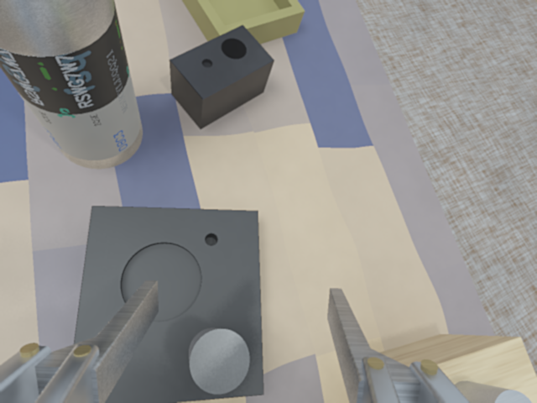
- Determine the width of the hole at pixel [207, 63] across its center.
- approx. 0.8 cm
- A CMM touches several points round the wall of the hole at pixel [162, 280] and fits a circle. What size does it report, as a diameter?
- approx. 5.1 cm
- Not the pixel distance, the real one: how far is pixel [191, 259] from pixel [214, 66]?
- approx. 14.4 cm
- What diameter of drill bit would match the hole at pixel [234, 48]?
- approx. 2.0 cm
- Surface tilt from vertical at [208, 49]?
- approx. 90 deg
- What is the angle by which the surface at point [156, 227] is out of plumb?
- approx. 90 deg
